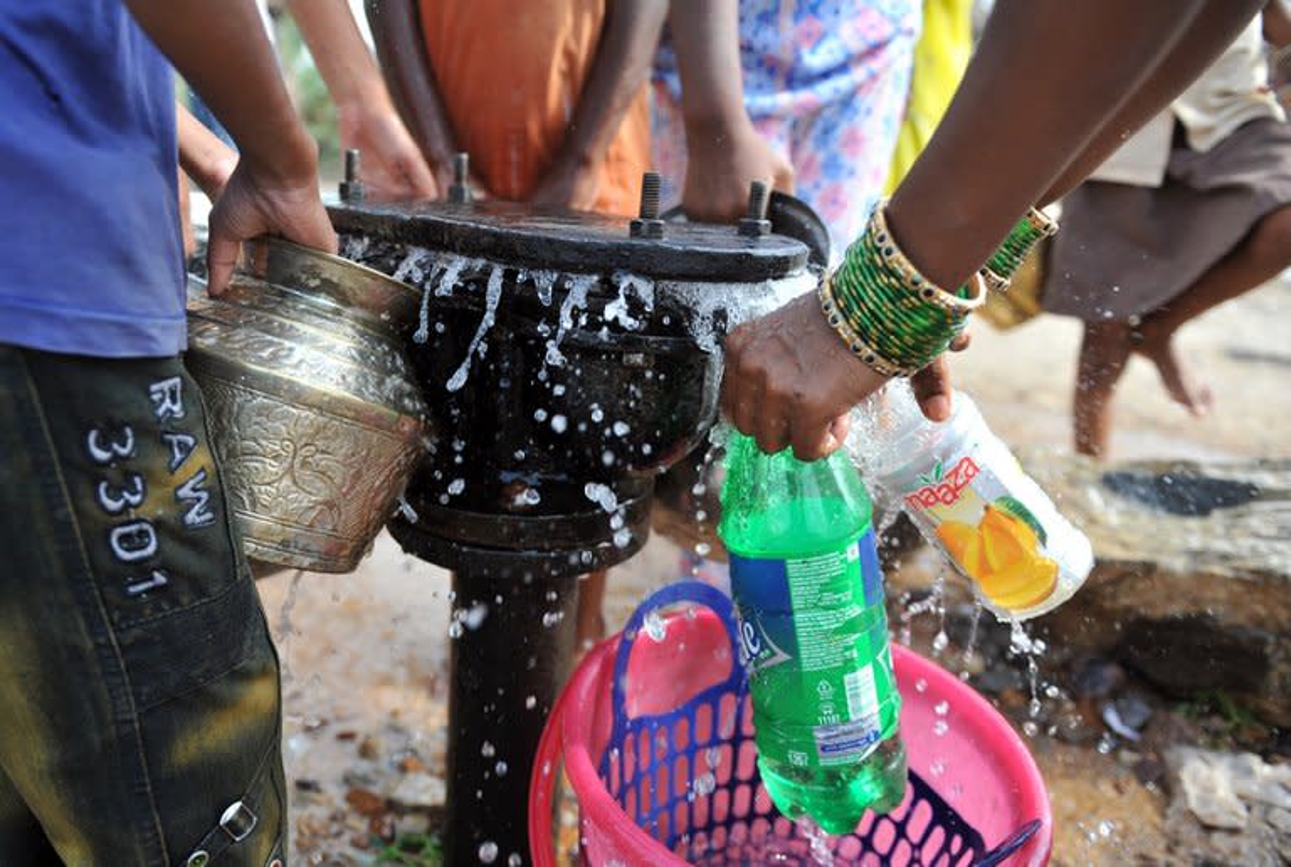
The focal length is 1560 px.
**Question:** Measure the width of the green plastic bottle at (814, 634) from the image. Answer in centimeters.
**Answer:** 8.6 cm

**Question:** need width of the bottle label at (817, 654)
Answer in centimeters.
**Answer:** 8.4 cm

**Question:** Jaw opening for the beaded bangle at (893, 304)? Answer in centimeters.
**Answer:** 6.9 cm

